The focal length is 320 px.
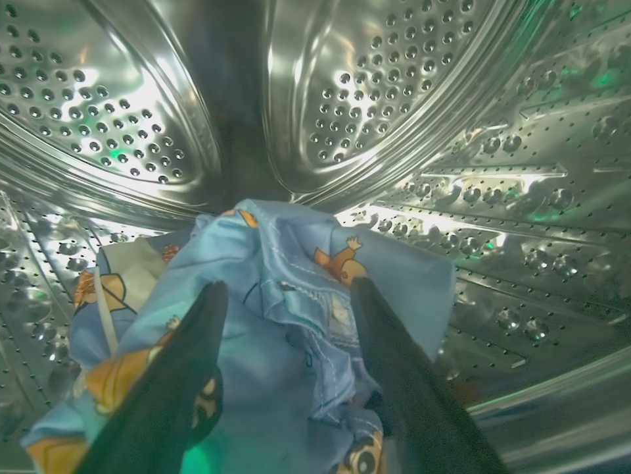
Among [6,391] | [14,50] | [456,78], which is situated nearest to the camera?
[6,391]

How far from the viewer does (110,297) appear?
19.3cm

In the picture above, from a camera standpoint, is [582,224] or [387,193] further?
[387,193]

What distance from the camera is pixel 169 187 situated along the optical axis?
32.7 centimetres

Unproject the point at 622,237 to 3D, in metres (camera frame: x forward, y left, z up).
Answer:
(0.180, -0.170, 0.000)

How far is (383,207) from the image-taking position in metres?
0.329

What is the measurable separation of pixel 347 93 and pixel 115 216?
0.252 meters

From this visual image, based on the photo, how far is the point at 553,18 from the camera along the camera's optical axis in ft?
0.806

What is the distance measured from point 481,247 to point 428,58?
171 millimetres

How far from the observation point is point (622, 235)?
0.180 metres

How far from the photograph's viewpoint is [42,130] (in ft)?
0.877

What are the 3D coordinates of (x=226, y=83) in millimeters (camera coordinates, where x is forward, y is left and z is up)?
(262, 73, 125)

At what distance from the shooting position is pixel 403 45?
0.913 feet

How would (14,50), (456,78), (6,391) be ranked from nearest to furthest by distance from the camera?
(6,391)
(14,50)
(456,78)

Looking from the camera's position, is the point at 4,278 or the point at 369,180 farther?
the point at 369,180

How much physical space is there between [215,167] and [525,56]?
0.284m

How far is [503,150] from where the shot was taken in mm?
263

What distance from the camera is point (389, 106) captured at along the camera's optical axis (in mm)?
315

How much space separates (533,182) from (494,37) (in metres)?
0.136

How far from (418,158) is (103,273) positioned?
0.958 ft

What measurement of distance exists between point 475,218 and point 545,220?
0.162 ft

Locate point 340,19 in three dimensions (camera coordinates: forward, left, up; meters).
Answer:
(0.251, -0.019, 0.166)

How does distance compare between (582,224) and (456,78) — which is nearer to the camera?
(582,224)
